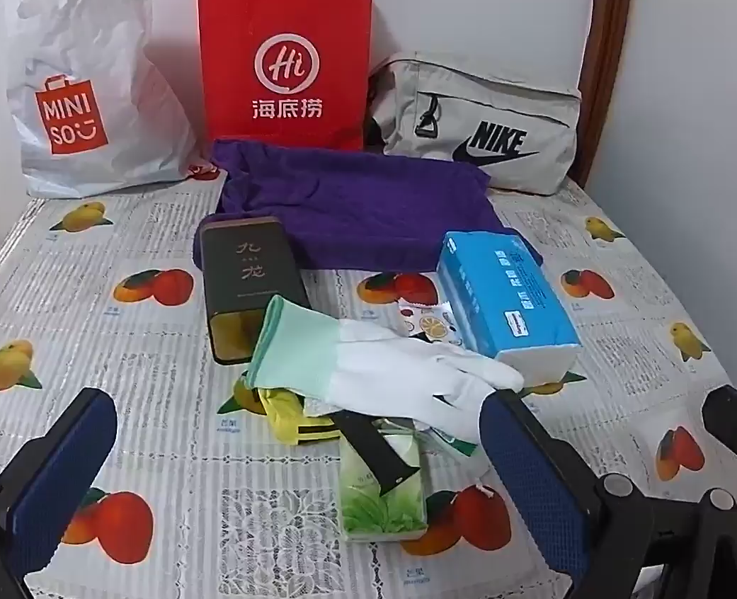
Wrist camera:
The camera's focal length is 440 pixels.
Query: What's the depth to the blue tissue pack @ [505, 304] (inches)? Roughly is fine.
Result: 14 inches
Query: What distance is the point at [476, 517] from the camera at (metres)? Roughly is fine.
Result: 0.28 metres
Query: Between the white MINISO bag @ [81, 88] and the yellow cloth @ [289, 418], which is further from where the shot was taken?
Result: the white MINISO bag
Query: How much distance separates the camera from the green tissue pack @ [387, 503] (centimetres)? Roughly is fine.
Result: 26 centimetres
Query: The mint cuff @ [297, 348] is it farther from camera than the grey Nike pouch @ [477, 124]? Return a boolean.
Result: false
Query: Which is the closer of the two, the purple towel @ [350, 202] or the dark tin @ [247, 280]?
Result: the dark tin
